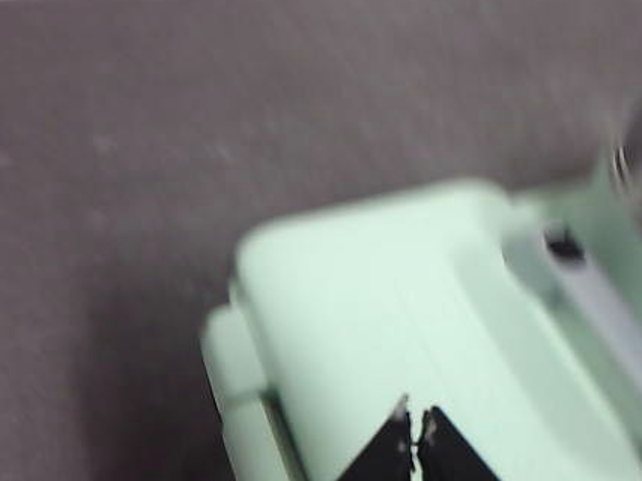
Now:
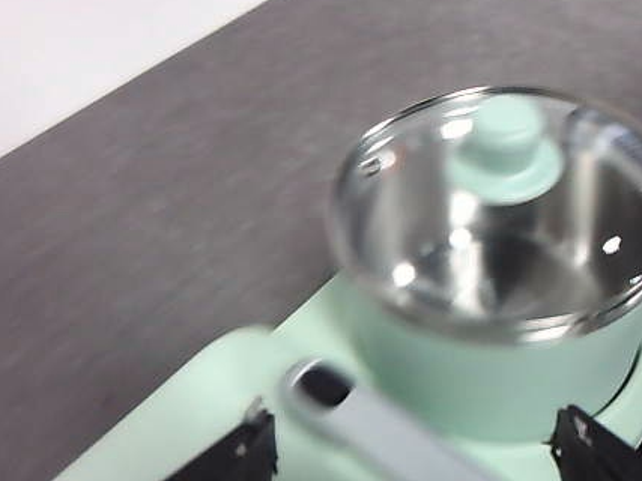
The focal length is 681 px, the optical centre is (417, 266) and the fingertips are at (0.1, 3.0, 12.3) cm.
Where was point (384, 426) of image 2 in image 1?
[603, 299]
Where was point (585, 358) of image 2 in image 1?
out of view
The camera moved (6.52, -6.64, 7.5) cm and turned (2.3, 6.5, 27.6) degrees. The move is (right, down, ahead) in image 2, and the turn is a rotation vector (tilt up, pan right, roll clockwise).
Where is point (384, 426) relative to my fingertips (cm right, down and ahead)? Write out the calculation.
In image 1: (603, 299)
Lens distortion: small
With the camera's turn undone = (603, 299) rotated by (-2.3, -6.5, -27.6) degrees = (526, 254)
Parallax in y = 254 - 426 = -172 px
Pixels from centre = 254 - 266 = -12 px
Depth = (focal length * move down - pixels from centre * move ahead) / parallax = (681 * (-6.64) - (-12) * 7.5) / (-172) = (-4521.84 - (-90)) / (-172) = -4431.84 / (-172) = 25.8 cm
Right of the camera = (x - centre x) * depth / focal length = (384 - 417) * 25.8 / 681 = -1.3 cm
Down from the camera = (y - centre y) * depth / focal length = (426 - 266) * 25.8 / 681 = 6.1 cm
Offset = (right, down, depth) - fingertips = (-1.3, 6.1, 25.8) - (0.1, 3.0, 12.3) = (-1.4, 3.1, 13.5) cm
If I closed now, would that point be between the fingertips? no
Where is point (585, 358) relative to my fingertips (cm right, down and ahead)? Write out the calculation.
In image 1: out of view, so can't triangulate
Depth by eye: about 28.4 cm
Right of the camera = (x - centre x) * depth / focal length = (585 - 417) * 28.4 / 681 = 7.0 cm
Down from the camera = (y - centre y) * depth / focal length = (358 - 266) * 28.4 / 681 = 3.8 cm
Offset = (right, down, depth) - fingertips = (7.0, 3.8, 28.4) - (0.1, 3.0, 12.3) = (6.9, 0.8, 16.1) cm
If I closed now, would that point be between the fingertips? no
